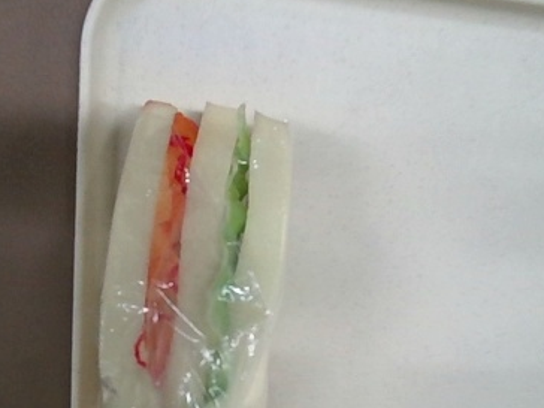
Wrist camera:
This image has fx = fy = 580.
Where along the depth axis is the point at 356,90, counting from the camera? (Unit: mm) Approx. 209mm
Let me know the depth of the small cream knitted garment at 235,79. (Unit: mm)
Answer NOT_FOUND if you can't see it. NOT_FOUND
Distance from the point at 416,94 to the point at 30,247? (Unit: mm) Approx. 150mm
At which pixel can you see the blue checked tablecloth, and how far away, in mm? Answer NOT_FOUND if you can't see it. NOT_FOUND
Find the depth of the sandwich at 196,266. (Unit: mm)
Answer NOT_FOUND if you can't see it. Approx. 141mm
